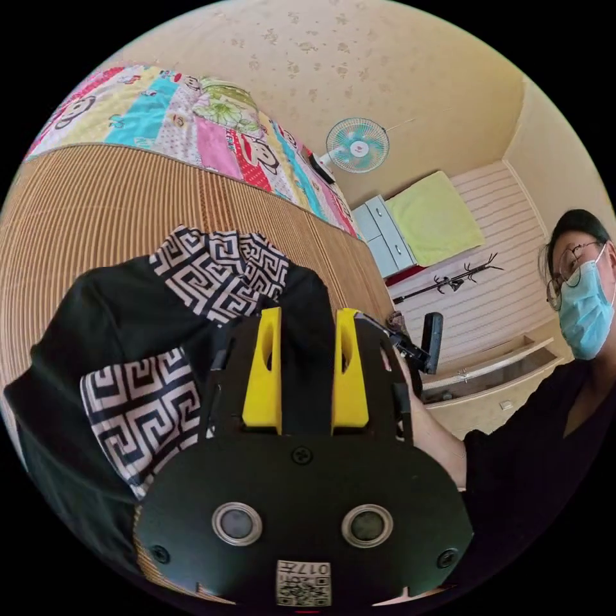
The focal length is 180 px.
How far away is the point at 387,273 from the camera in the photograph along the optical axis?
82.88 inches

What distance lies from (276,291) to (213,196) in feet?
0.818

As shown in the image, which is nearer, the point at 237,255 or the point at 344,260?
the point at 237,255

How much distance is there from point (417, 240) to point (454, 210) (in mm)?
697

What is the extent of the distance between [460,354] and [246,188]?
10.561ft

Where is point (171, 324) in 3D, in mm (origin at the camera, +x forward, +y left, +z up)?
(172, 163, -11)

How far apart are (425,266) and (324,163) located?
1.766 metres

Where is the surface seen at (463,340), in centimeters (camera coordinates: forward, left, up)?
(215.1, -230.8, -38.7)

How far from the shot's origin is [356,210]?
213.9 cm

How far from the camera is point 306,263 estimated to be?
1.612ft

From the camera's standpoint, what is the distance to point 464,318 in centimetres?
209.8

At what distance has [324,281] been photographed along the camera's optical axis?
0.541 meters

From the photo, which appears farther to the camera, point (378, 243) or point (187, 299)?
point (378, 243)

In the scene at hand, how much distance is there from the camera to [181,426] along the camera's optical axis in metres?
0.135

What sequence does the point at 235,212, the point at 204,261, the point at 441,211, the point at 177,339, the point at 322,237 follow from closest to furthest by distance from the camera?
1. the point at 177,339
2. the point at 204,261
3. the point at 235,212
4. the point at 322,237
5. the point at 441,211

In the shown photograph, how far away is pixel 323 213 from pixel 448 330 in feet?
8.522

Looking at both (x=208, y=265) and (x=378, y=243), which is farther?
(x=378, y=243)

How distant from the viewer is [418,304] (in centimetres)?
241.2

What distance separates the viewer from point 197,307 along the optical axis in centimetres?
20.8

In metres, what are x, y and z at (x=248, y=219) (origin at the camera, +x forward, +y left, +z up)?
(0.363, 0.142, 0.215)

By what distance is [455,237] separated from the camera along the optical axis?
173.6cm

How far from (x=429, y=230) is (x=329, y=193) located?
169.6 cm

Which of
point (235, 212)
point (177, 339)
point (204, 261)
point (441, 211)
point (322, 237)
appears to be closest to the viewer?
point (177, 339)
